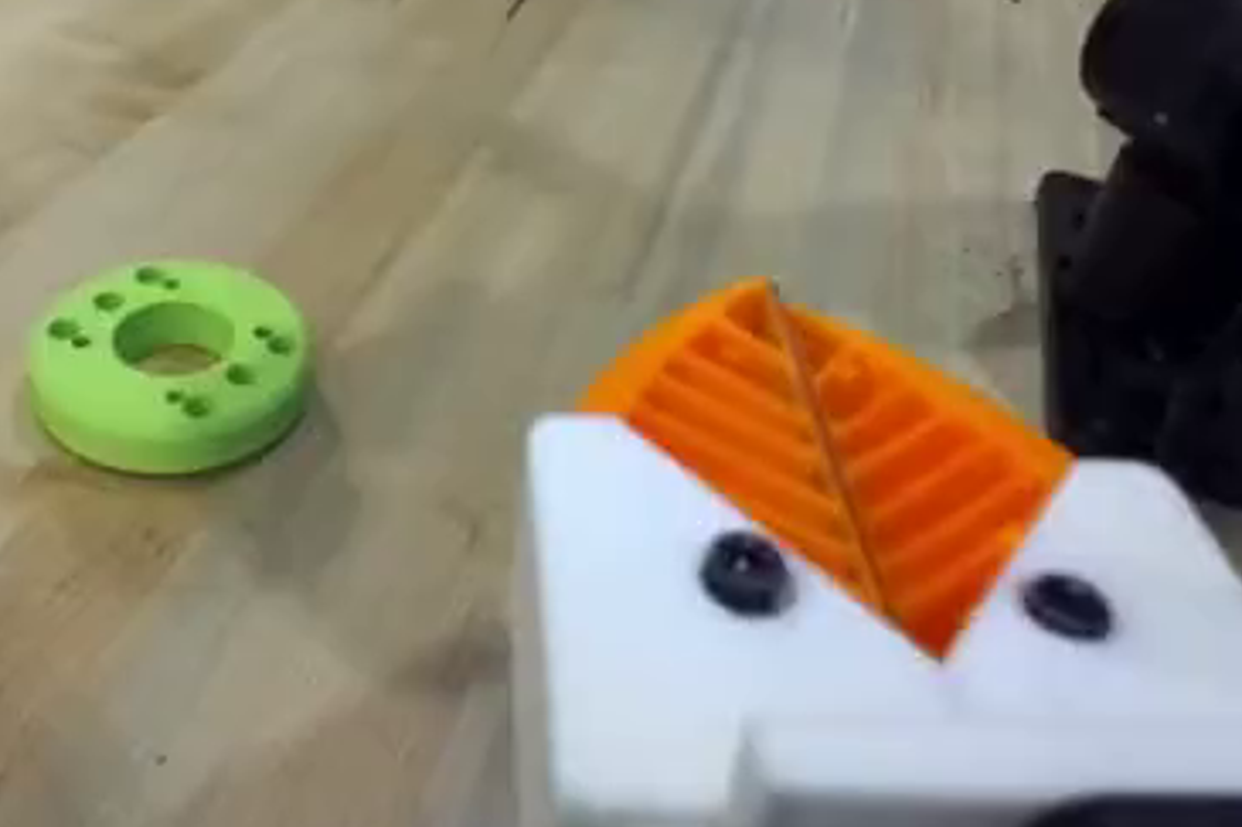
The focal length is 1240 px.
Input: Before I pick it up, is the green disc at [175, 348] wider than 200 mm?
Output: no
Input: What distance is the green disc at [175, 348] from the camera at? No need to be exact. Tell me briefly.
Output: The green disc at [175, 348] is at a depth of 0.42 m.
